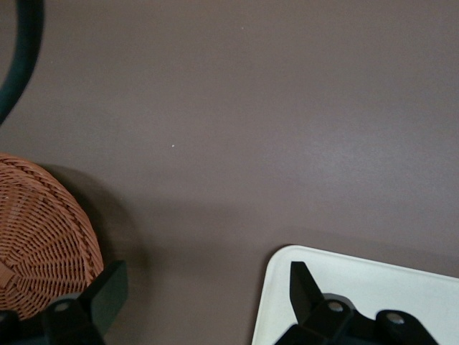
- how far the basket near column 50, row 251 from gripper fingers
- The distance separating the basket near column 50, row 251 from the fingertips is 10.4 inches.
